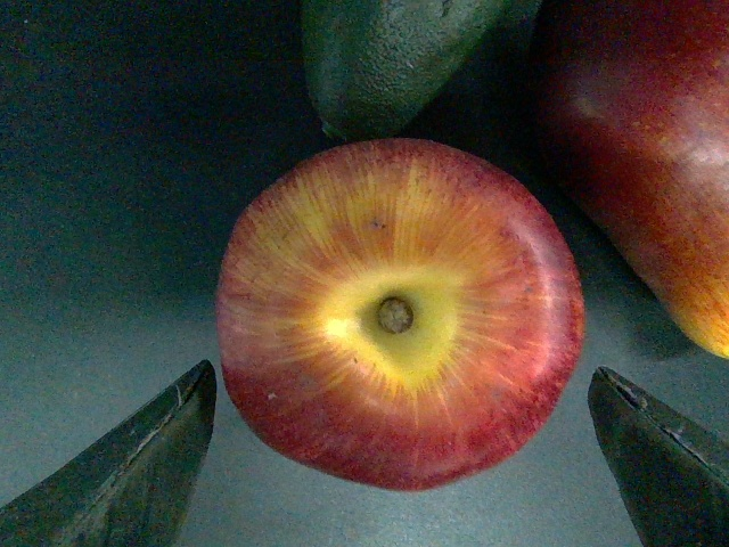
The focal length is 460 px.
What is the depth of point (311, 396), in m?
0.081
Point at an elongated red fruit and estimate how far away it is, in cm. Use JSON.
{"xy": [649, 149], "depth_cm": 10.5}
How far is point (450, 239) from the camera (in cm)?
7.9
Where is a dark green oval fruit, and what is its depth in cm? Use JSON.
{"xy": [387, 57], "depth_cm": 10.4}
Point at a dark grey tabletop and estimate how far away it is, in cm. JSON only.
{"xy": [115, 171], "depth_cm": 13.7}
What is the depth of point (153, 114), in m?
0.138
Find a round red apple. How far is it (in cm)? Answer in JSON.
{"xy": [399, 315], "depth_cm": 8.2}
